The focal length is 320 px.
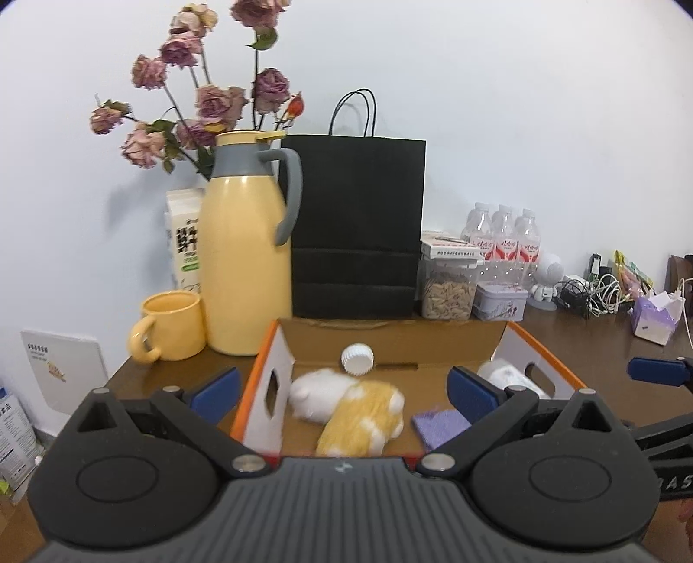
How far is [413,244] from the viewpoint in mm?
560

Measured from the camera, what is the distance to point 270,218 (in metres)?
0.411

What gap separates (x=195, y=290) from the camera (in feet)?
1.641

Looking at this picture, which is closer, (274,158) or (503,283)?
(274,158)

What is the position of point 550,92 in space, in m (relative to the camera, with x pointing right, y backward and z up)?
(0.514, -0.574, 0.493)

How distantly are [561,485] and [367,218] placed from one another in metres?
0.531

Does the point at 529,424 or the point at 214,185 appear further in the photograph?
the point at 214,185

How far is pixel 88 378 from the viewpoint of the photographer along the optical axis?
0.740m

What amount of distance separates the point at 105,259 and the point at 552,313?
1.096 m

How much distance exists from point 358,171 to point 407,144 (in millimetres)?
98

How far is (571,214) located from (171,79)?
1025mm

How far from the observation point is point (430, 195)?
65.3 centimetres

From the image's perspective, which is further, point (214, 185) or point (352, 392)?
point (214, 185)

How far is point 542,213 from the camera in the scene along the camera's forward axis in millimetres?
673

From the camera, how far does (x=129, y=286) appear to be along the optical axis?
2.212 feet

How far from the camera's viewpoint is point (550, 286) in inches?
26.60

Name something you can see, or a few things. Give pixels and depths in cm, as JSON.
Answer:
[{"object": "cardboard box", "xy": [392, 342], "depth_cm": 42.5}, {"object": "plush toy", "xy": [347, 407], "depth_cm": 27.2}, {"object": "yellow jug", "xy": [247, 243], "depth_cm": 40.4}, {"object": "white cap", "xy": [357, 358], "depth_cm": 40.4}, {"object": "black paper bag", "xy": [357, 225], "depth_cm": 55.4}]

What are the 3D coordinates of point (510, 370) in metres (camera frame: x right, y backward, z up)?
(0.174, -0.301, -0.085)
